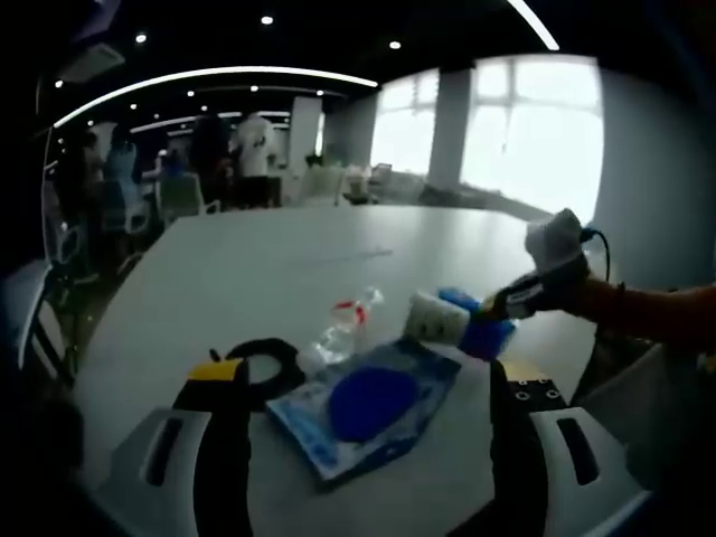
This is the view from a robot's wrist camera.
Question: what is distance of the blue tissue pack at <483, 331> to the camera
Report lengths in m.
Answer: 0.29m.

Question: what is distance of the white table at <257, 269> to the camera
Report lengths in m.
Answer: 0.49m.

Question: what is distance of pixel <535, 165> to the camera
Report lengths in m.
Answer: 1.79m.

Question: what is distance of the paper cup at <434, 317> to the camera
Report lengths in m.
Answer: 0.30m.

